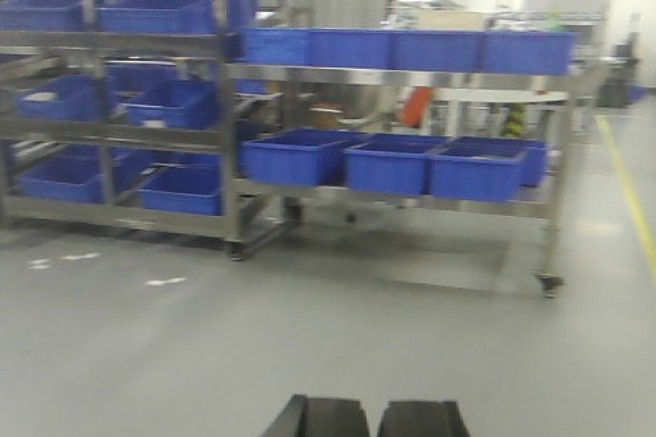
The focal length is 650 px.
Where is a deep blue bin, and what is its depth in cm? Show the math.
Pixel: (512, 52)
Edge pixels: (484, 53), (572, 53)
Size in the image = 572 - 484 = 88 px
True size ≈ 31.3 cm
Distance from the camera = focal length · true size / size in the image = 650 · 31.3 / 88 = 231.2 cm
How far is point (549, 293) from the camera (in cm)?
267.2
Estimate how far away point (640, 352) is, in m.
2.21
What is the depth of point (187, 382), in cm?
202.5
